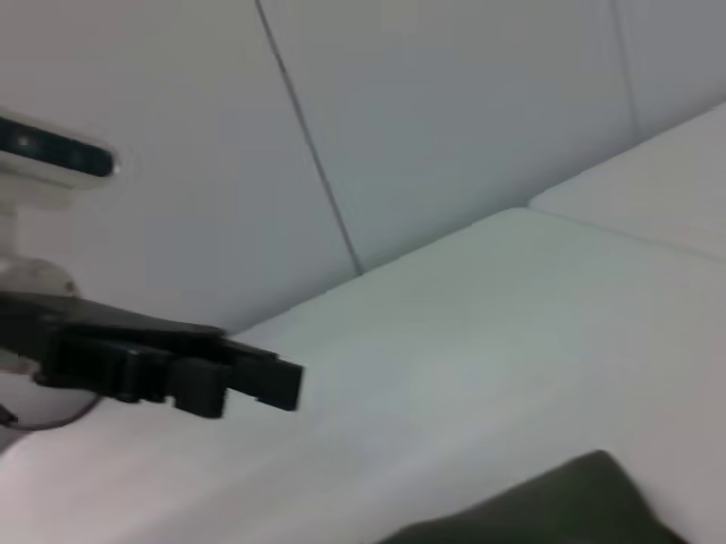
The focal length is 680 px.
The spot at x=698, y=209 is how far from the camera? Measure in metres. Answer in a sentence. The spot at x=698, y=209 appears at a camera distance of 0.617 metres.
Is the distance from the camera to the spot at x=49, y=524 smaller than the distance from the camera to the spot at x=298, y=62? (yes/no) Yes.
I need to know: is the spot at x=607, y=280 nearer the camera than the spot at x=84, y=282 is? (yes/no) Yes.
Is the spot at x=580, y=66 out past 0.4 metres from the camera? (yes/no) Yes.
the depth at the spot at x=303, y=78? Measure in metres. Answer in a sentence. The distance from the camera to the spot at x=303, y=78 comes out to 0.699 metres.
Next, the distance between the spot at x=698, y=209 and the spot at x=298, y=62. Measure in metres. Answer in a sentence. The Euclidean distance from the spot at x=698, y=209 to the spot at x=298, y=62 measures 0.402 metres.
